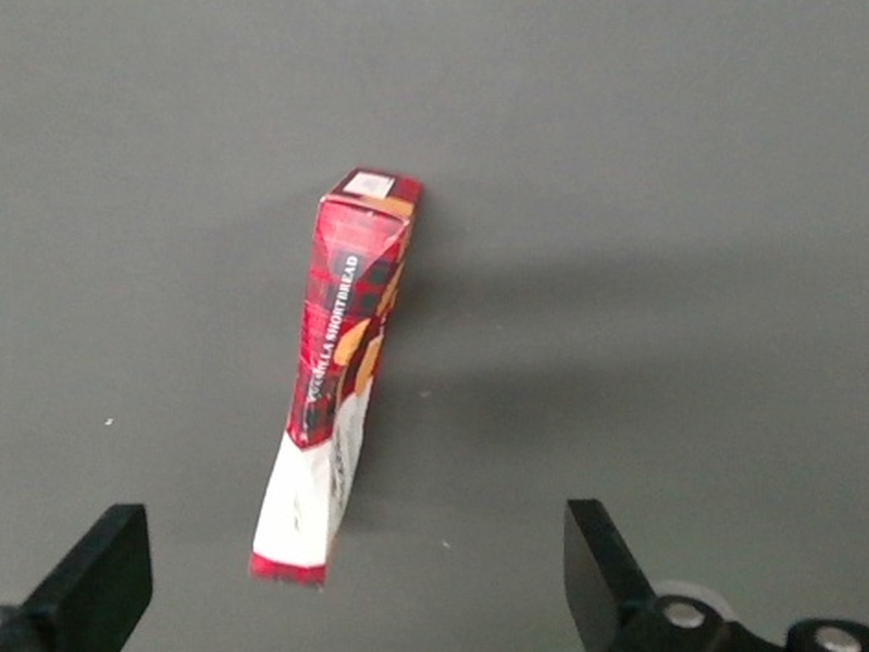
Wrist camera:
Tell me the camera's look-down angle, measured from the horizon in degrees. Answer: 71
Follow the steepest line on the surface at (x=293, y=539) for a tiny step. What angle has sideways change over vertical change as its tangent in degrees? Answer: 81
